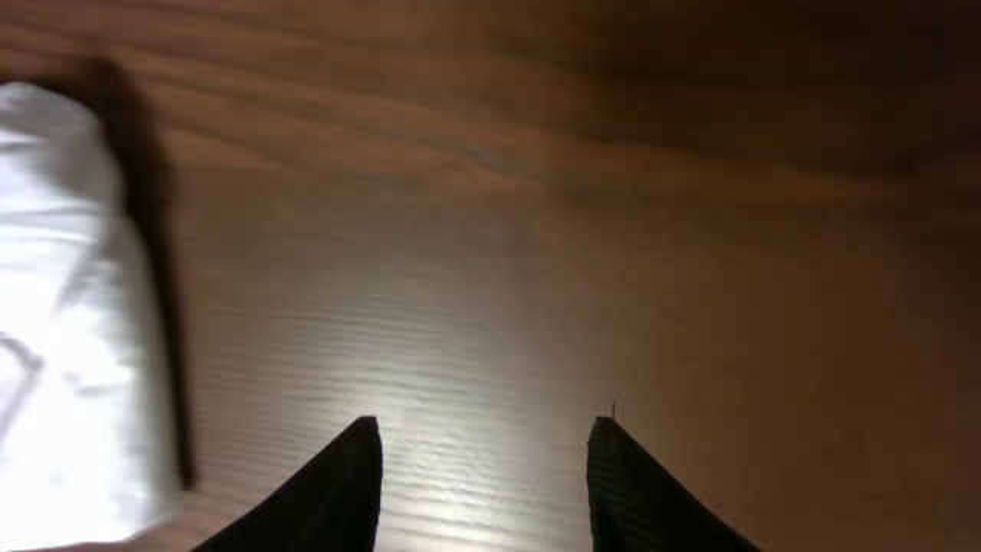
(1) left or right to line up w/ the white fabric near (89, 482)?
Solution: Should be left.
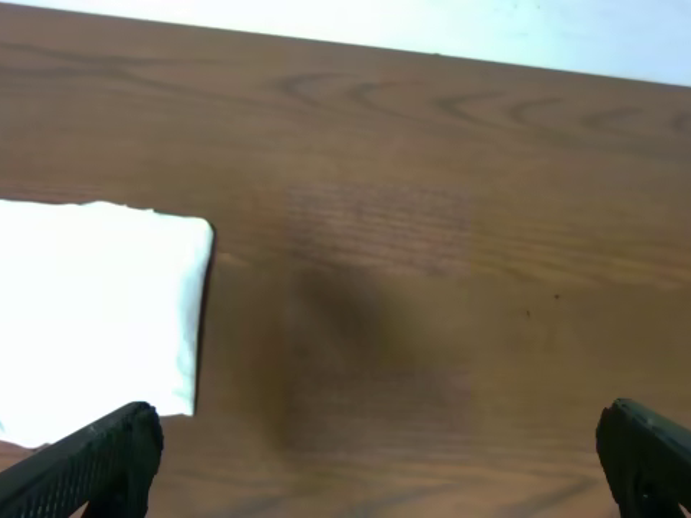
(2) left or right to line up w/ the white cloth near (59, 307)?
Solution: Should be left.
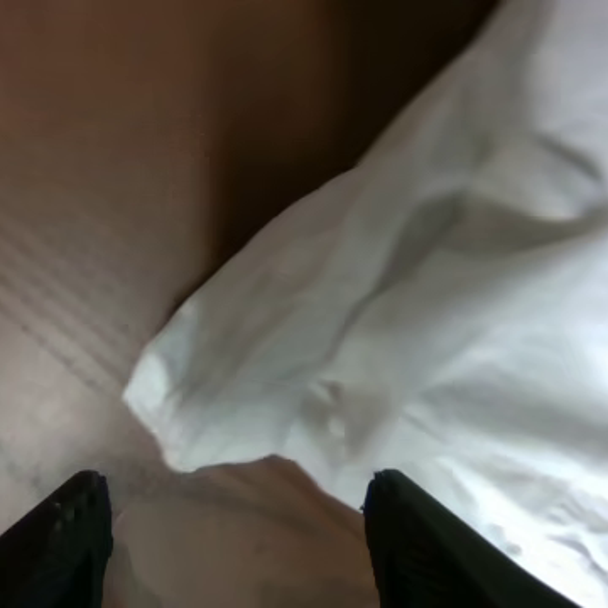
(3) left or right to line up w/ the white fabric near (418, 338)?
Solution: Should be right.
